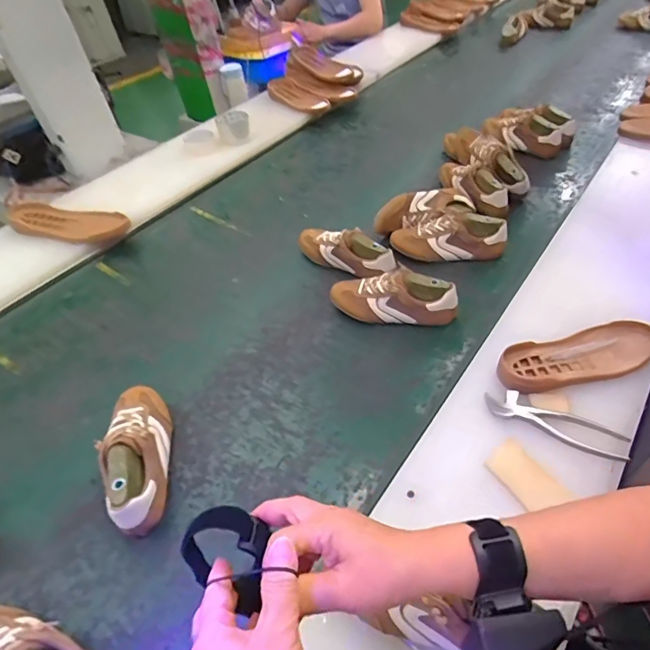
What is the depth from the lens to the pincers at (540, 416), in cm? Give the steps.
Opposite edges: (484, 399), (628, 457)
Actual span across the view ≈ 21.6 cm
Span in the image = √((628 − 484)² + (457 − 399)²) = 155 px
Focal length ≈ 470 px
Distance from the camera = focal length × actual span ÷ span in the image = 470 × 21.6 ÷ 155 = 65.5 cm
